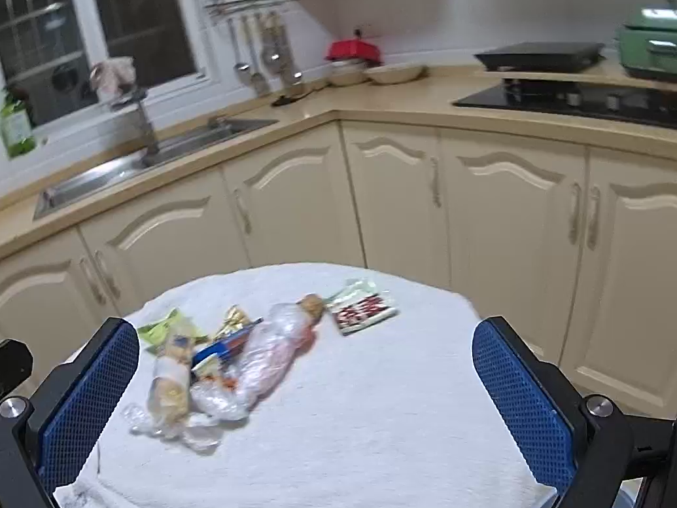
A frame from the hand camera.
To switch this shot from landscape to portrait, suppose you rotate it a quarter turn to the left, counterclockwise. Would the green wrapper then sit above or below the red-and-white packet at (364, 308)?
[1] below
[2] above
1
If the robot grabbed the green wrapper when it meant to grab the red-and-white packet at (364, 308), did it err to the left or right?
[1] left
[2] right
1
